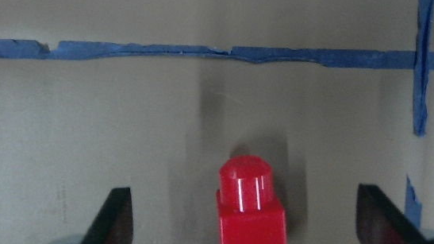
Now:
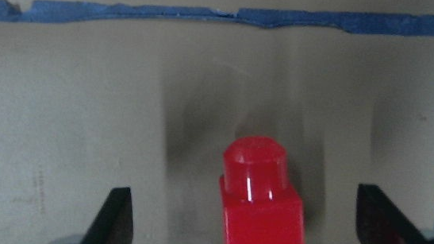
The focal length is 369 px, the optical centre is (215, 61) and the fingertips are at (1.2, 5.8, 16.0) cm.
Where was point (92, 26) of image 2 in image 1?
[109, 63]
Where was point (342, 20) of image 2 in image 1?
[319, 56]
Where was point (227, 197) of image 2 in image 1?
[222, 208]
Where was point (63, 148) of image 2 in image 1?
[83, 166]
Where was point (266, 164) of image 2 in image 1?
[256, 180]
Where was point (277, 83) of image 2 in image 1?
[265, 110]
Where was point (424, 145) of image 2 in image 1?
[392, 162]
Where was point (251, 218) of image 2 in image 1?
[242, 225]
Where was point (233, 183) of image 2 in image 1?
[227, 196]
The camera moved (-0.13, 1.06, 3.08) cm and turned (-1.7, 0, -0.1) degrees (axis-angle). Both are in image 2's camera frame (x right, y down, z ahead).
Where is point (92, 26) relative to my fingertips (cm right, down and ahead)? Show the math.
Same point in image 1: (109, 63)
Lens distortion: small
Without the rotation = (109, 63) rotated by (1.7, 0, 0.1) degrees = (109, 52)
Shift in y = 52 - 26 = 26 px
Pixels from centre = 52 - 61 = -9 px
Depth = (focal length × move down - pixels from centre × move ahead) / shift = (369 × 1.06 - (-9) × 3.08) / 26 = (391.14 - (-27.72)) / 26 = 418.86 / 26 = 16.1 cm
Right of the camera = (x - centre x) × depth / focal length = (92 - 215) × 16.1 / 369 = -5.4 cm
Down from the camera = (y - centre y) × depth / focal length = (26 - 61) × 16.1 / 369 = -1.5 cm
From the fingertips = (right, down, depth) - fingertips = (-5.4, -1.5, 16.1) - (1.2, 5.8, 16.0) = (-6.6, -7.3, 0.1) cm
Is that point where the fingertips would close? no
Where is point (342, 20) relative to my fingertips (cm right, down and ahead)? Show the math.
Same point in image 1: (319, 56)
Lens distortion: small
Without the rotation = (319, 56) rotated by (1.7, 0, 0.1) degrees = (319, 45)
Shift in y = 45 - 20 = 25 px
Pixels from centre = 45 - 61 = -16 px
Depth = (focal length × move down - pixels from centre × move ahead) / shift = (369 × 1.06 - (-16) × 3.08) / 25 = (391.14 - (-49.28)) / 25 = 440.42 / 25 = 17.6 cm
Right of the camera = (x - centre x) × depth / focal length = (342 - 215) × 17.6 / 369 = 6.1 cm
Down from the camera = (y - centre y) × depth / focal length = (20 - 61) × 17.6 / 369 = -2.0 cm
From the fingertips = (right, down, depth) - fingertips = (6.1, -2.0, 17.6) - (1.2, 5.8, 16.0) = (4.9, -7.8, 1.6) cm
Is that point where the fingertips would close? no
